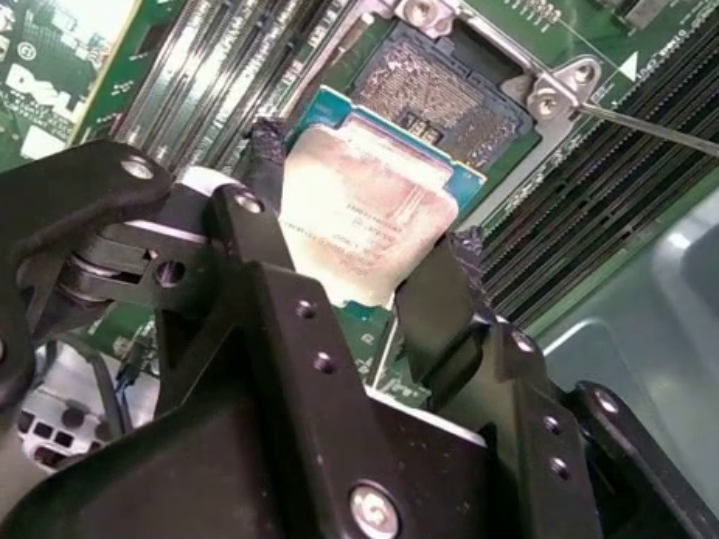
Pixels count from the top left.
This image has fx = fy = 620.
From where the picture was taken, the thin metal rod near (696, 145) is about fourteen centimetres away.
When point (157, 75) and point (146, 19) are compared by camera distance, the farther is point (157, 75).
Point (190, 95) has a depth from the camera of eighteen centimetres.
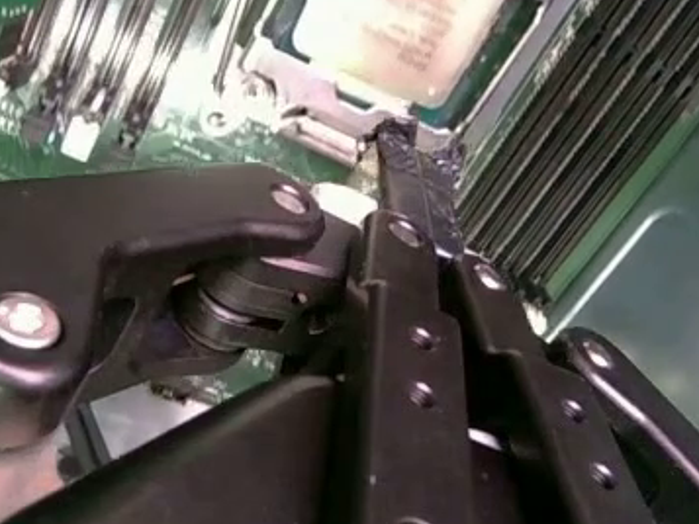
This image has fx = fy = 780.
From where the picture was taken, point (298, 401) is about eight centimetres away.
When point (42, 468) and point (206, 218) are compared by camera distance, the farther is point (206, 218).
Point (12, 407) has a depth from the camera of seven centimetres.
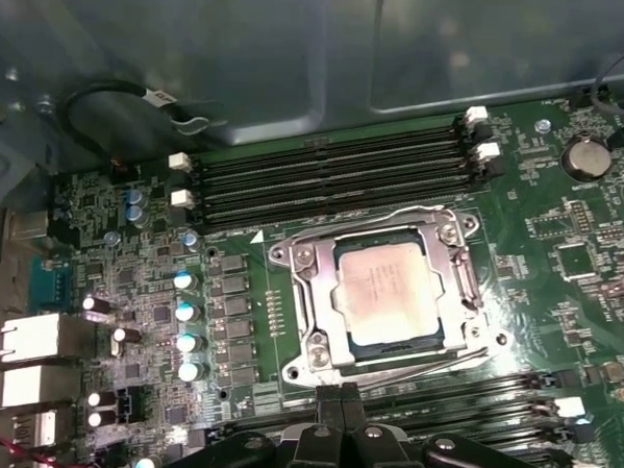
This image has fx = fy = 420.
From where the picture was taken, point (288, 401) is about eighteen centimetres away.
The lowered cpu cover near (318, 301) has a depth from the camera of nineteen centimetres.
